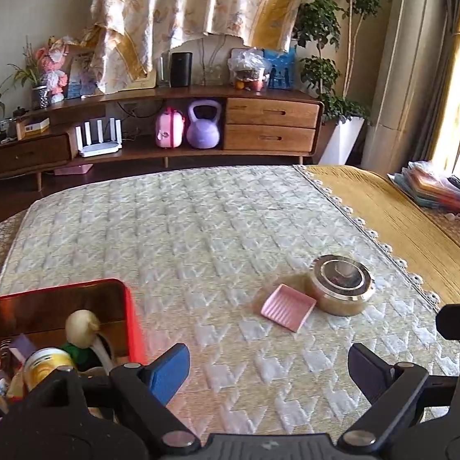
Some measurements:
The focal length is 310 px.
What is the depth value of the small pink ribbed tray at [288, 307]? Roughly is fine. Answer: 31 cm
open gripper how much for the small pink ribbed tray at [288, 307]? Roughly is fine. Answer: 4 cm
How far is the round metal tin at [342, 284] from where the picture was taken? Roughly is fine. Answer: 32 cm
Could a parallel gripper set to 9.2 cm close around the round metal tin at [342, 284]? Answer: yes
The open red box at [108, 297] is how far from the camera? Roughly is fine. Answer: 24 cm
